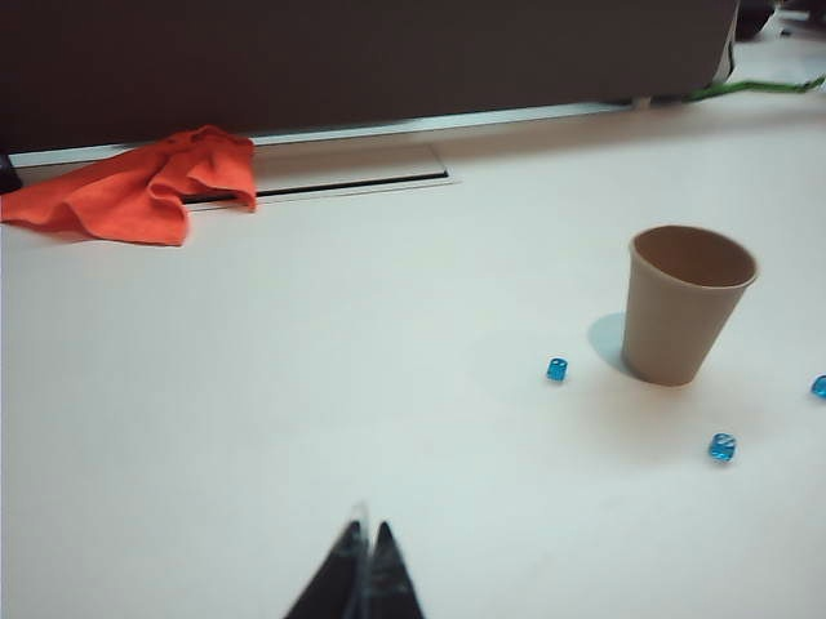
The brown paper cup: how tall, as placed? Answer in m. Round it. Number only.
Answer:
0.09
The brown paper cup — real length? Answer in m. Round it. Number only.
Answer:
0.11
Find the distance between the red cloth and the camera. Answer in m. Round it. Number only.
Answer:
0.61
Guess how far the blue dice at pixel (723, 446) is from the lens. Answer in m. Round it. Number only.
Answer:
0.36
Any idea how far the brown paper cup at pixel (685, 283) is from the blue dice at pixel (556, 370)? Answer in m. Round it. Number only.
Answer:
0.11
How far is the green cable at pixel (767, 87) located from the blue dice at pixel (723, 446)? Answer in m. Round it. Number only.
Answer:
0.76
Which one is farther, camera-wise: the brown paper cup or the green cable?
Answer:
green cable
